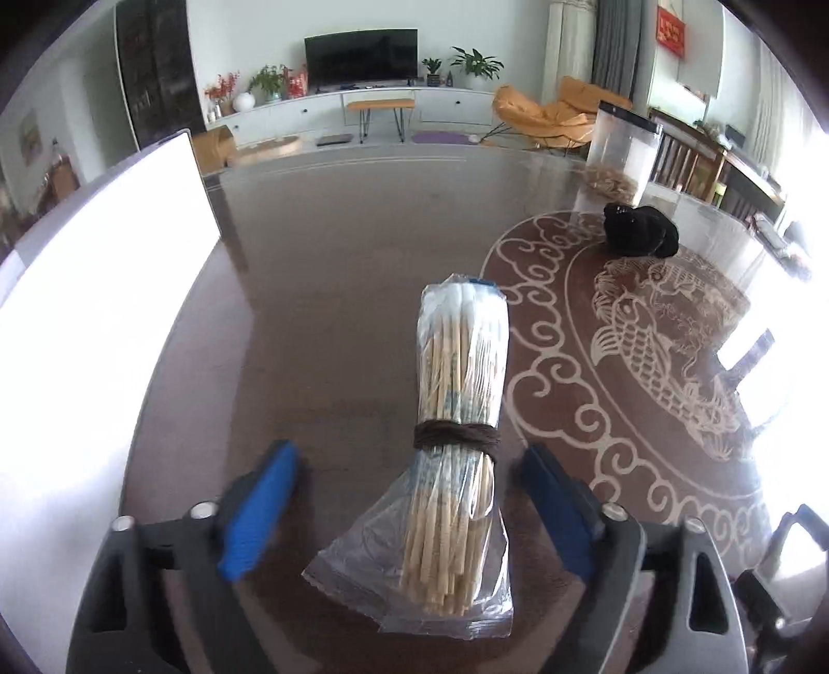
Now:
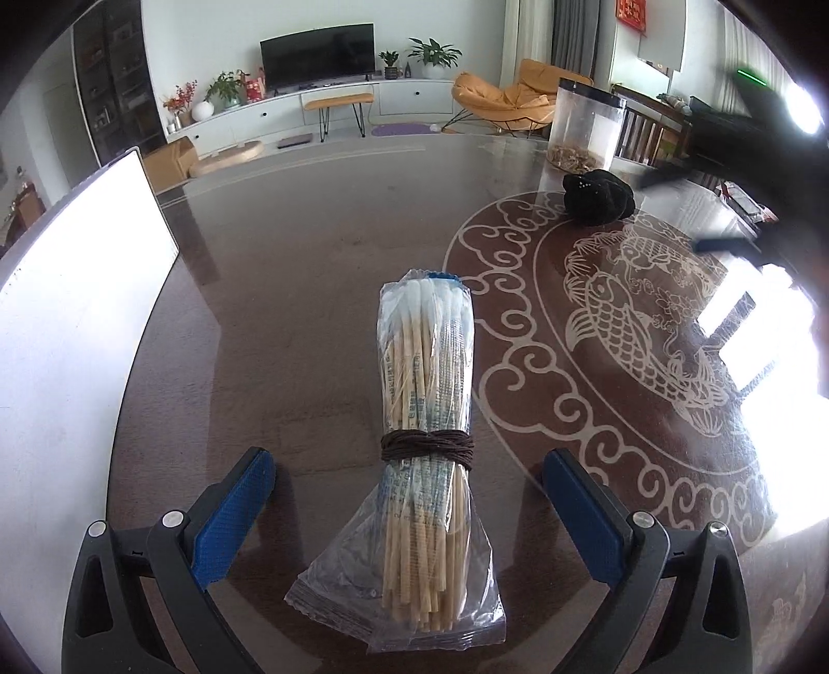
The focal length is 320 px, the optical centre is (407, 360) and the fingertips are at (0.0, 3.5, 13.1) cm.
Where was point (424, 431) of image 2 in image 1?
[457, 422]
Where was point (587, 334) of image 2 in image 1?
[611, 351]
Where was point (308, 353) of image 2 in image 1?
[342, 347]
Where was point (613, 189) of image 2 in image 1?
[649, 220]
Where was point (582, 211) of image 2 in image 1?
[616, 237]
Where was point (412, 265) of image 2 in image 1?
[452, 270]
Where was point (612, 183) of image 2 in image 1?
[649, 215]
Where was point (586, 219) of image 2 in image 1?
[618, 241]
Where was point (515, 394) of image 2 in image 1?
[540, 400]
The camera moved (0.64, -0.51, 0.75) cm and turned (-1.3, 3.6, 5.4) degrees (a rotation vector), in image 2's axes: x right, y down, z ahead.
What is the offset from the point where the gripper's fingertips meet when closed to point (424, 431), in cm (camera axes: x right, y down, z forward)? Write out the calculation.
Same point in image 1: (457, 422)
Lens distortion: small
Corrected for the turn = (457, 422) rotated by (1.3, -3.6, -5.4) degrees = (442, 410)
Disparity in y = 410 - 431 = -21 px
Pixels from centre = 410 - 360 = 50 px
Depth = (focal length × move down - pixels from centre × move ahead) / disparity = (320 × (-0.51) - 50 × 0.75) / (-21) = (-163.2 - 37.5) / (-21) = -200.7 / (-21) = 9.6 cm
Right of the camera = (x - centre x) × depth / focal length = (424 - 407) × 9.6 / 320 = 0.5 cm
Down from the camera = (y - centre y) × depth / focal length = (431 - 360) × 9.6 / 320 = 2.1 cm
From the fingertips = (right, down, depth) - fingertips = (0.5, 2.1, 9.6) - (0.0, 3.5, 13.1) = (0.5, -1.4, -3.5) cm
Between the fingers? no
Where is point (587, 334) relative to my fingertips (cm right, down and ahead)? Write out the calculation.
Same point in image 1: (611, 351)
Lens distortion: too large to triangulate
Depth by eye ≈ 15.7 cm
Right of the camera ≈ 10.0 cm
Down from the camera ≈ -1.4 cm
From the fingertips = (right, down, depth) - fingertips = (10.0, -1.4, 15.7) - (0.0, 3.5, 13.1) = (10.0, -4.9, 2.6) cm
Between the fingers? no
